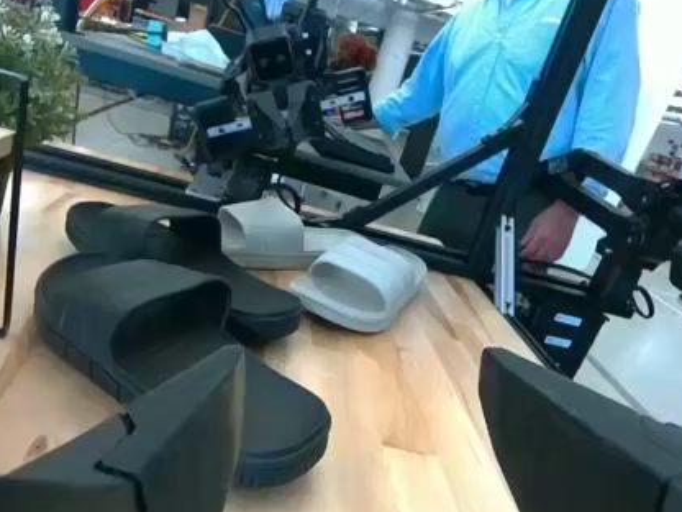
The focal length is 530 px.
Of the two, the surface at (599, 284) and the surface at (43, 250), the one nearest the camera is the surface at (43, 250).
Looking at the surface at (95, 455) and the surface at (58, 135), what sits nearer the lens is the surface at (95, 455).
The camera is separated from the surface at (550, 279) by 813 mm.
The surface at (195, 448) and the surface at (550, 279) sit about 812 mm from each other.
